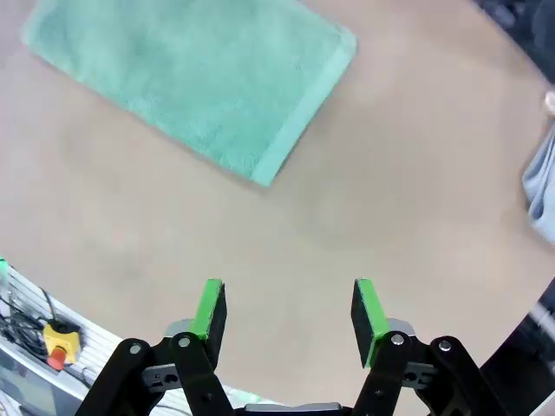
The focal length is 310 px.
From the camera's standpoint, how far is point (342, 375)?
404 mm

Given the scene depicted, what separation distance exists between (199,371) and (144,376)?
0.070 feet

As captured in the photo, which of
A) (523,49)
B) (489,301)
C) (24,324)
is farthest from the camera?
(24,324)

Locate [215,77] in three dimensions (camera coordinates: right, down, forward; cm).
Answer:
(-6.0, -12.9, 27.5)

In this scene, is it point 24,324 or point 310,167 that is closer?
point 310,167

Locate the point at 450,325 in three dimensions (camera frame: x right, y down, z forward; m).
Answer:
(0.240, 0.157, 0.374)

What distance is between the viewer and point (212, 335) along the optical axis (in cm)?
11.1

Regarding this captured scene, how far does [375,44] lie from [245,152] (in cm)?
16.7

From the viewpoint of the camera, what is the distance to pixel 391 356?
92 mm

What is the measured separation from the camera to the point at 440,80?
0.895ft

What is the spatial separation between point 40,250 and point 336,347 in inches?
16.82

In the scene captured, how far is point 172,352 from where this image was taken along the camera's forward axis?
9.5 centimetres

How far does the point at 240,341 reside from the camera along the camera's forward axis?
0.381 meters

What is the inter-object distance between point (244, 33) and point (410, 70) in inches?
6.56

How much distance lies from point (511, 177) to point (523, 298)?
20.7 centimetres

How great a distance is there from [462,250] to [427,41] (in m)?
0.244

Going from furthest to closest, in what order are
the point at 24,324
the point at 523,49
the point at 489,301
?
the point at 24,324, the point at 489,301, the point at 523,49

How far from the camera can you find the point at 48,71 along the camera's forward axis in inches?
10.49

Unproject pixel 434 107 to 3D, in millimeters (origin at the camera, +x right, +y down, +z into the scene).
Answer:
(159, -108, 283)

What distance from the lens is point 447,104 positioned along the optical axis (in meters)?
0.281

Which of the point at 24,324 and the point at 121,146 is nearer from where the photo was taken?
the point at 121,146

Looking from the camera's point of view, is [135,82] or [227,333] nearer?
[135,82]

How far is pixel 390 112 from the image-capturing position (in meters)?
0.286
